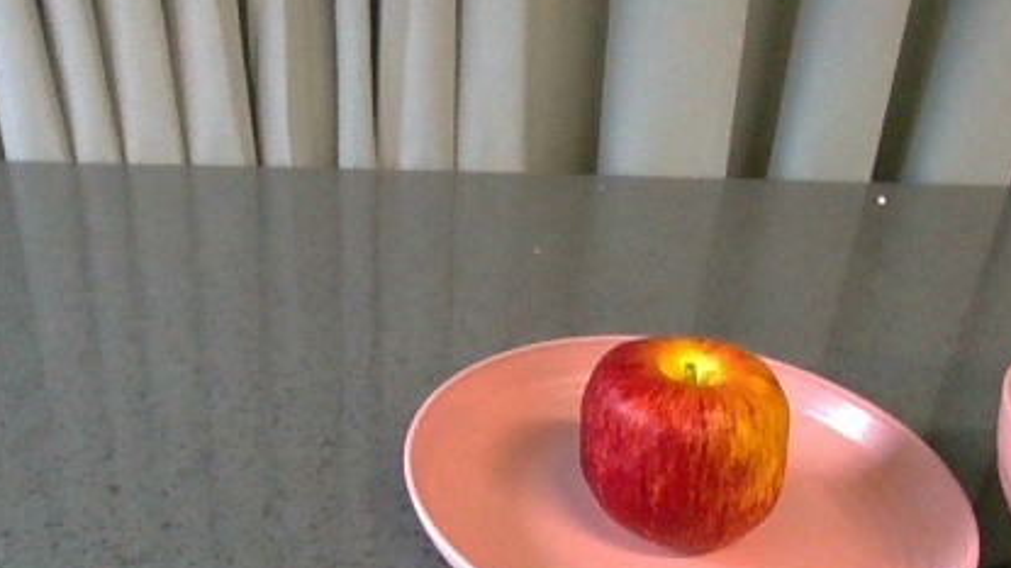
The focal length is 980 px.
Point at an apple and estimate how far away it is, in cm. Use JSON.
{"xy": [683, 413], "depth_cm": 30.6}
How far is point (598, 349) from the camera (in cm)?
42.7
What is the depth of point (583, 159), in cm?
74.7
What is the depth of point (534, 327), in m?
0.50
